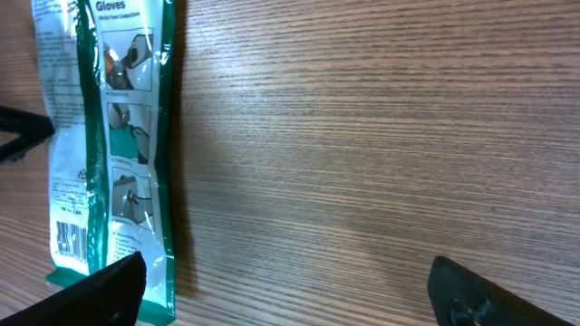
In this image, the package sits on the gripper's left.
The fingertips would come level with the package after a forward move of 14.7 centimetres.
